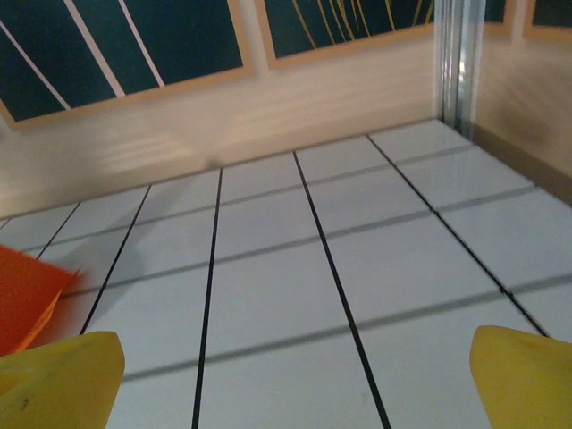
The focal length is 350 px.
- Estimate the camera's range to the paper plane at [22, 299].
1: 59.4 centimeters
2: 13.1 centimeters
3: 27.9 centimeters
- 3
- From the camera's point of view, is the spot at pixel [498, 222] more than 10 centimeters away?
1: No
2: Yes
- 2
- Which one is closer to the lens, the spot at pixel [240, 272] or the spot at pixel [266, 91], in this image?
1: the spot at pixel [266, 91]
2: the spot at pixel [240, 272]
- 2
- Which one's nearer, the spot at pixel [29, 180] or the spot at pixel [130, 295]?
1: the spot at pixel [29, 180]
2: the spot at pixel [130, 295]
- 2
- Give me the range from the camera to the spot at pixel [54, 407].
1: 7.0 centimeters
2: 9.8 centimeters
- 1
